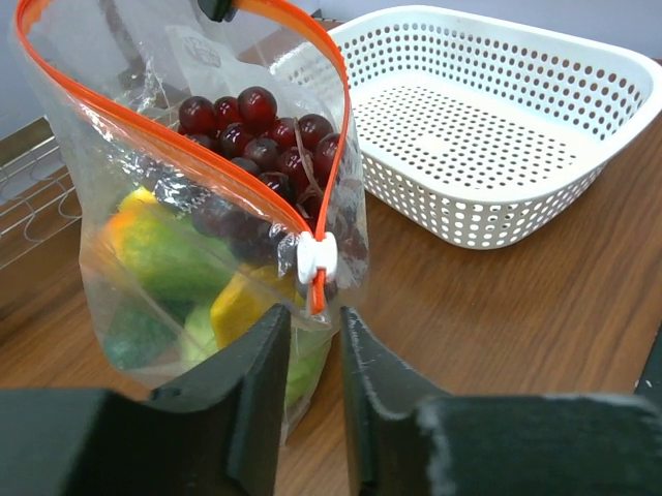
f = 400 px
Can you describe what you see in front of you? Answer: A clear plastic bag with an orange-trimmed opening stands on a brown wood-grain surface, holding dark red grapes and other green and yellow produce. Behind it to the right is an empty white basket with holes, and part of a wire rack shows on the left. My dark gripper fingers are in the foreground, near the bag.
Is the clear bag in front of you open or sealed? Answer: The bag is open at the top.
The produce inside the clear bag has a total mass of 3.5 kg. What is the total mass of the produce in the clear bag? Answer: 3.5 kg
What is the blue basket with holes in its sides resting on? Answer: The basket is white; it's on a brown wooden surface.
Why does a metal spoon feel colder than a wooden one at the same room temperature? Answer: Metal conducts heat away from your hand faster than wood does.
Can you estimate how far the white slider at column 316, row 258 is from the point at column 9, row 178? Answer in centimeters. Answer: 59.4
